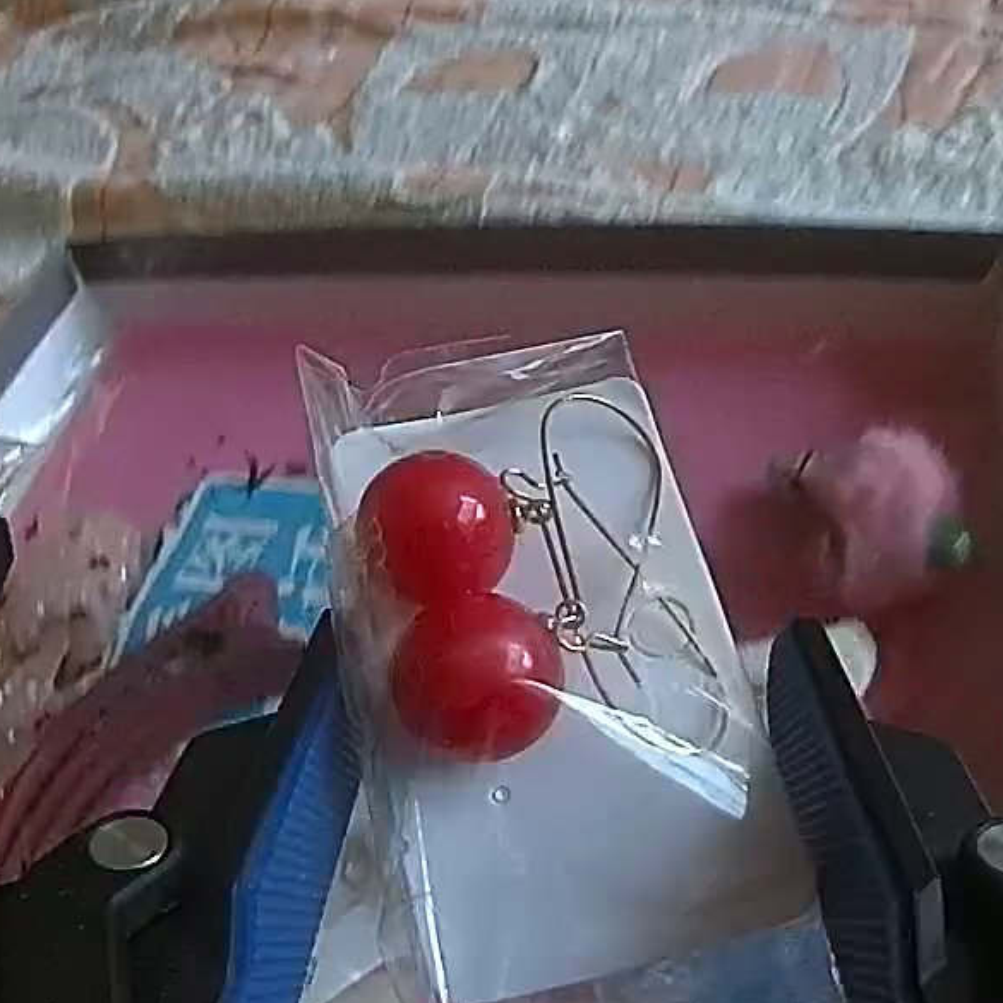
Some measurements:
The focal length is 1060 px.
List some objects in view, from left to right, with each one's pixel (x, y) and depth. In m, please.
blue card: [228, 527], 0.272 m
pink plush ball: [887, 501], 0.204 m

